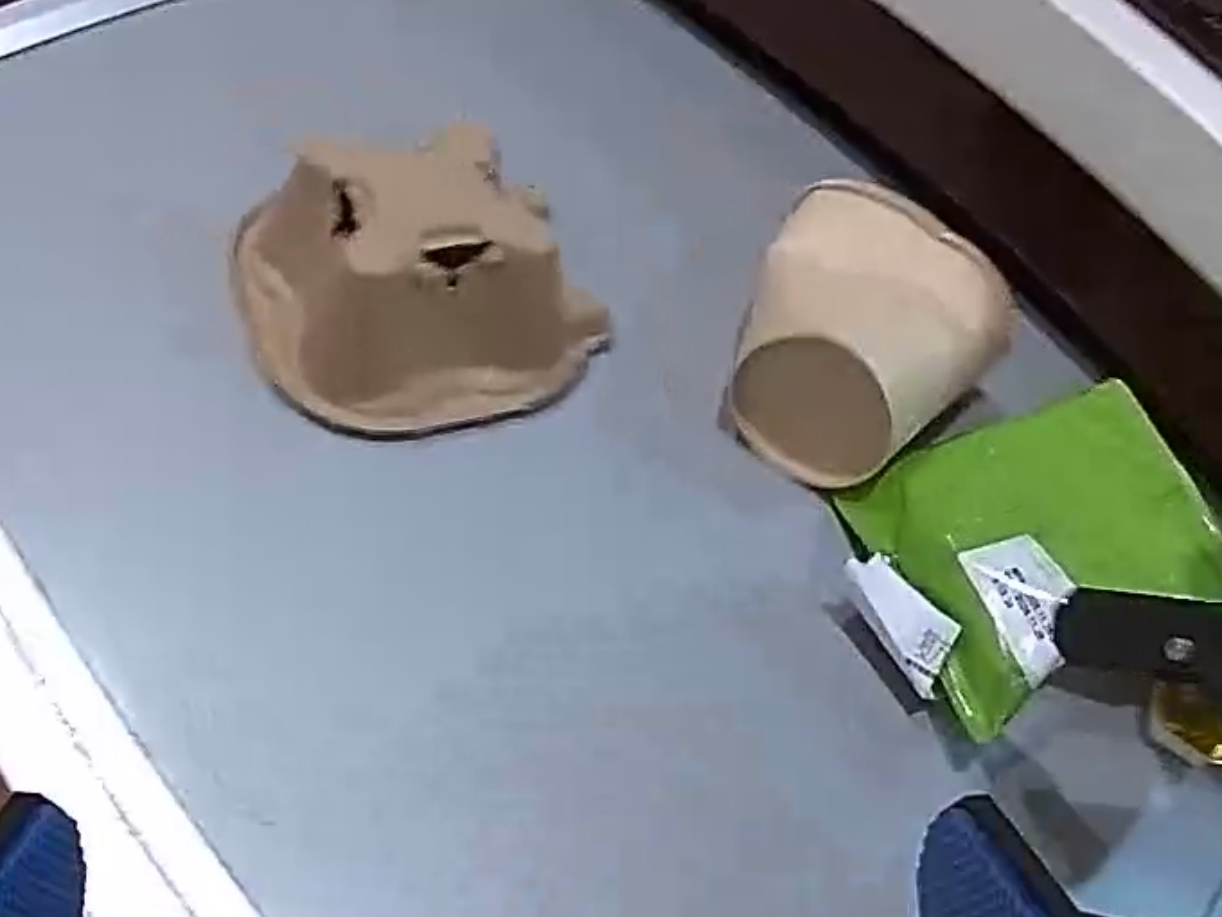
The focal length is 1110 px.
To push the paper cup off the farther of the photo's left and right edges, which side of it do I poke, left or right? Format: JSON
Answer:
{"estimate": "right"}
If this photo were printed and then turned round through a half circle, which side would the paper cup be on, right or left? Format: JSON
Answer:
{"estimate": "left"}
